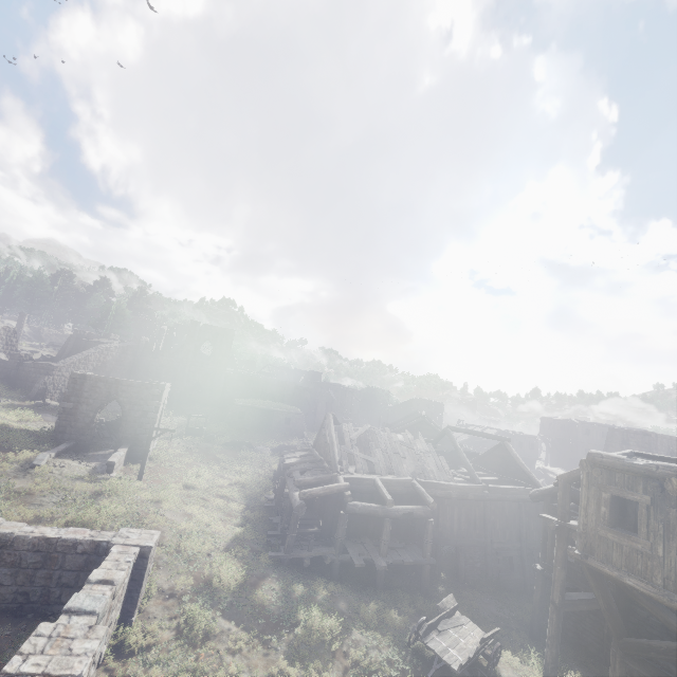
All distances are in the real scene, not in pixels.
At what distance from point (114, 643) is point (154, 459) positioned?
17.6m

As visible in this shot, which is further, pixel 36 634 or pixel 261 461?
pixel 261 461

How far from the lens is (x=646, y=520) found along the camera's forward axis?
29.6 ft

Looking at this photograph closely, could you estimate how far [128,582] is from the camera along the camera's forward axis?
10.2 meters

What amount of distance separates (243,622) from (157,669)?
3213 mm

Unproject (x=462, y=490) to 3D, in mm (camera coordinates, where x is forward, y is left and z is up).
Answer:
(20250, -7436, -9081)

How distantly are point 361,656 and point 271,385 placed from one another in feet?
130

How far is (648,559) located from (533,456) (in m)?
45.8

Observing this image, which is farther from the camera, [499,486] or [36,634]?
[499,486]

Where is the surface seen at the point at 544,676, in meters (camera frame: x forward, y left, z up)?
(12.38, -7.53, -12.36)

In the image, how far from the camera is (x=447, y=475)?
21.3 metres

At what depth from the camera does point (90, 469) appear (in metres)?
19.7

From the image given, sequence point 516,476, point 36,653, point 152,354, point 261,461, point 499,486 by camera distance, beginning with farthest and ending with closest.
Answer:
point 152,354 > point 261,461 > point 516,476 > point 499,486 > point 36,653

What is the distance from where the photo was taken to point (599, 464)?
1035cm

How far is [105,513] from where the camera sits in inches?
579

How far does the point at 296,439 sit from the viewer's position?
3944cm

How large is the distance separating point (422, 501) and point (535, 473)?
105 ft

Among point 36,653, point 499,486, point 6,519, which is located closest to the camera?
point 36,653

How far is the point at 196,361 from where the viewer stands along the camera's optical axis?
4581 centimetres

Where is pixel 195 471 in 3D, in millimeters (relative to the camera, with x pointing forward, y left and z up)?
(25359, 10738, -9946)

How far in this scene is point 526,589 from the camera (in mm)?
19734

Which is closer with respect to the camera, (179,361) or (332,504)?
(332,504)

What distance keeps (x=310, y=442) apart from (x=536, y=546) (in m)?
23.6
